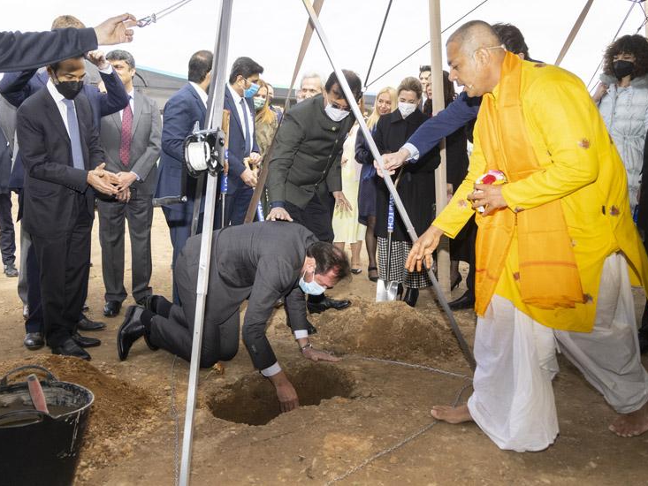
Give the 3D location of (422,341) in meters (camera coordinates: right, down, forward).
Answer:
(0.69, 0.69, 4.52)

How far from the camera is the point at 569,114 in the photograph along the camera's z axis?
2.60 m

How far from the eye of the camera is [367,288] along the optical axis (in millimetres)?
6467

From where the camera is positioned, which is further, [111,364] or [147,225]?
[147,225]

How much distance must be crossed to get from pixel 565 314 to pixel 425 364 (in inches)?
61.3

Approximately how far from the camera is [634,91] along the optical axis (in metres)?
4.63

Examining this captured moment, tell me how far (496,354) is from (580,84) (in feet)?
4.04

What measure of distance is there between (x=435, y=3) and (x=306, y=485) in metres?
3.04

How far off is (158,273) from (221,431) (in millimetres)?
4046

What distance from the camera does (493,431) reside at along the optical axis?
9.82 feet

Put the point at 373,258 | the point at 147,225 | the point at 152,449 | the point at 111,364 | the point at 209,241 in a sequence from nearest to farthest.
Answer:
the point at 209,241, the point at 152,449, the point at 111,364, the point at 147,225, the point at 373,258

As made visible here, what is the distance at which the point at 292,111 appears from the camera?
15.5 feet

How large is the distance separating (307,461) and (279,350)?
1600 mm

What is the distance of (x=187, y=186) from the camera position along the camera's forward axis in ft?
15.4

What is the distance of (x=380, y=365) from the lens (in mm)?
4184

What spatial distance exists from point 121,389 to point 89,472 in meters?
0.73

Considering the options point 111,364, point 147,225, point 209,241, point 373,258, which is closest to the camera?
point 209,241

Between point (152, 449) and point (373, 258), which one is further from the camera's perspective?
point (373, 258)

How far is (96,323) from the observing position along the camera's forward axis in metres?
4.86

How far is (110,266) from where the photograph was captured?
5259 mm

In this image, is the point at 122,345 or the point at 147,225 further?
the point at 147,225

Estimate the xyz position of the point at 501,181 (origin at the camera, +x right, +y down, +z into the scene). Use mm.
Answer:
(772, -267, 2814)

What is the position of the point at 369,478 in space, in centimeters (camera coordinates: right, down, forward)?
(20, 101, 274)
